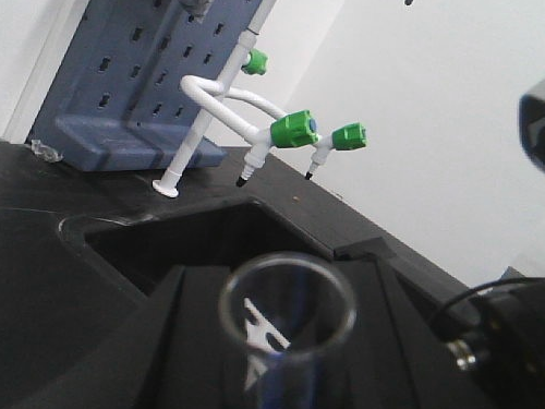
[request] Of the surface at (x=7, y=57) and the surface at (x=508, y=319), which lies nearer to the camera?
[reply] That would be the surface at (x=508, y=319).
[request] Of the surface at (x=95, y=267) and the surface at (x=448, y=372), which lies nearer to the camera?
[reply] That would be the surface at (x=448, y=372).
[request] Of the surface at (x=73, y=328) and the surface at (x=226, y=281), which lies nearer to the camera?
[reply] That would be the surface at (x=226, y=281).
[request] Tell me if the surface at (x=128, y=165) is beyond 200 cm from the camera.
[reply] No
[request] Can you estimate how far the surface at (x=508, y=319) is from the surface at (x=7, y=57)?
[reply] Roughly 64.4 cm.
